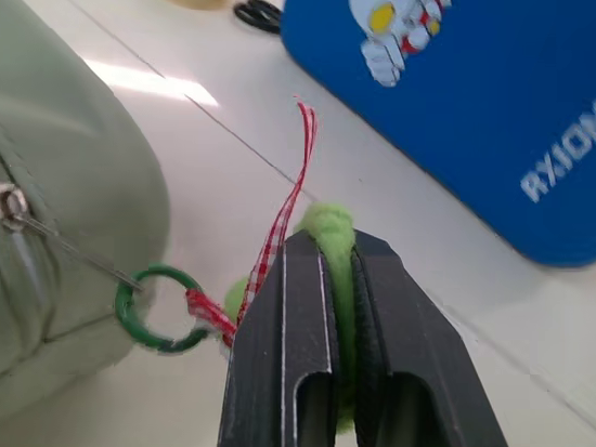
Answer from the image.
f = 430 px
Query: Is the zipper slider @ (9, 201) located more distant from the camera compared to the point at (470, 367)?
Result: yep
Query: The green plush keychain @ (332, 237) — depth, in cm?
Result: 8.3 centimeters
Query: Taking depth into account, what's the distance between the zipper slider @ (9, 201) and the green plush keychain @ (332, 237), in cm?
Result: 7.6 centimeters
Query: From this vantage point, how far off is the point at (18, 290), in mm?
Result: 100 millimeters
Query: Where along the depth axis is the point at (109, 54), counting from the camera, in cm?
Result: 36.5 centimeters
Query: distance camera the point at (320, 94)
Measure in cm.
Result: 43.4 centimeters
